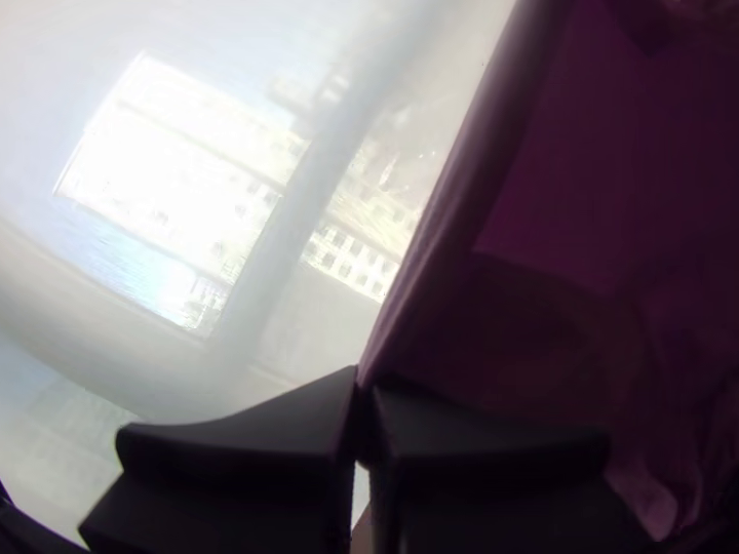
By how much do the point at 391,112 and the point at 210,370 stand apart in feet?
1.455

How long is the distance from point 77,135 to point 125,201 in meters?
0.130

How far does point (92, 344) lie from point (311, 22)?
1.818ft

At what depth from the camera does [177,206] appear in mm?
394

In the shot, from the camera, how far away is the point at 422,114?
1.643 feet

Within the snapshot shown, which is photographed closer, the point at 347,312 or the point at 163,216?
the point at 163,216

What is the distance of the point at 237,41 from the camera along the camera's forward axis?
1.291 ft

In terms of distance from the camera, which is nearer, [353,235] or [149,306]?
[149,306]

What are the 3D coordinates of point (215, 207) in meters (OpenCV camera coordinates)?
(-0.194, -0.088, 0.411)

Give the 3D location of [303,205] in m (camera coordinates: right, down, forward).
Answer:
(-0.086, -0.094, 0.452)

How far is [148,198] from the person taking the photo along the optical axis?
0.380m

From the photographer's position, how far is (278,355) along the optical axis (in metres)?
0.452

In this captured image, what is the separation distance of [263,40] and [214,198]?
24.3 cm

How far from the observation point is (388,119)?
48.4 centimetres

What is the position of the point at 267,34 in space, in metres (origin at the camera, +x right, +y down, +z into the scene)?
(-0.144, -0.351, 0.407)

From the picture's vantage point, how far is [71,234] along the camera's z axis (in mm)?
341

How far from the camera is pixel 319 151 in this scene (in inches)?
17.91

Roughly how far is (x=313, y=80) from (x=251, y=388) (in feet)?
1.432

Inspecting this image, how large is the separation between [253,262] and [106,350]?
0.782 ft

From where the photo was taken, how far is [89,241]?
35.3cm
